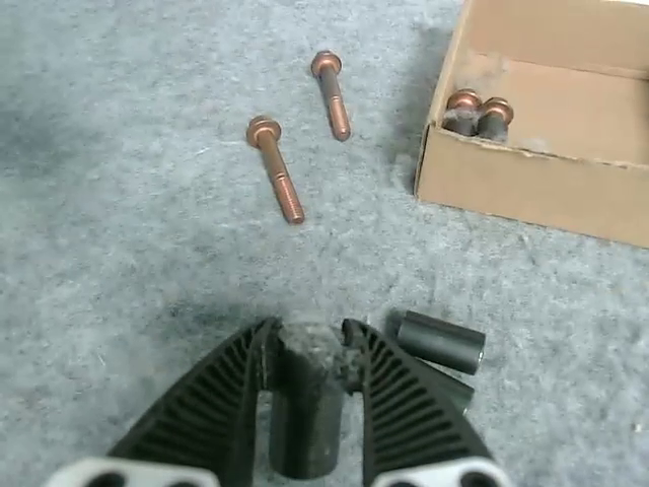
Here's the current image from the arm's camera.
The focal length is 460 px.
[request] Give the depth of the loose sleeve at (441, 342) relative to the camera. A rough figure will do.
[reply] 18 cm
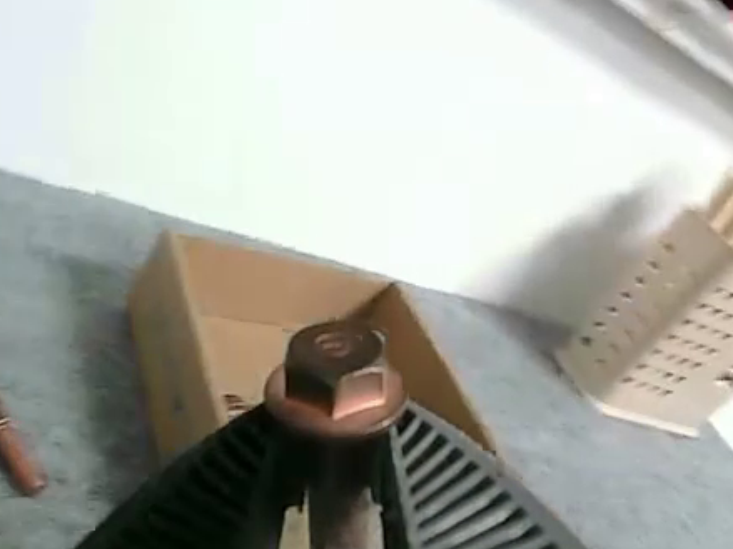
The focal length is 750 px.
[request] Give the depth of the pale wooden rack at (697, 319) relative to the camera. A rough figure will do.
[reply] 54 cm
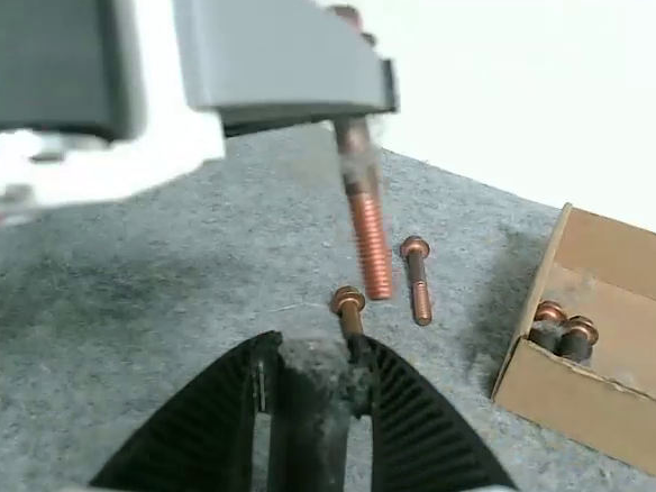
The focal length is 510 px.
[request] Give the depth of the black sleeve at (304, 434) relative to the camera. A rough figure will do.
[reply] 10 cm
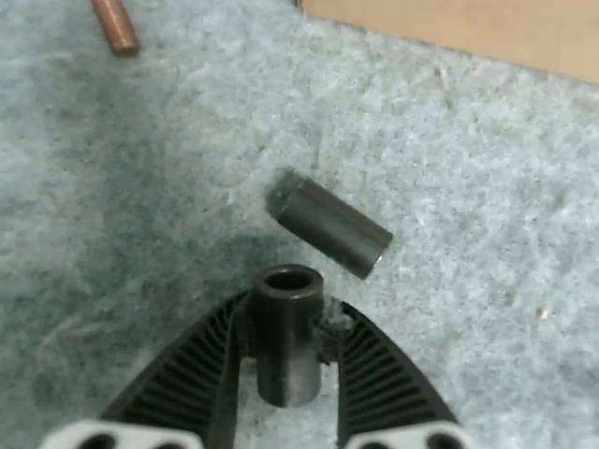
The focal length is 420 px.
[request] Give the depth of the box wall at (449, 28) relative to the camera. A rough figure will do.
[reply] 15 cm
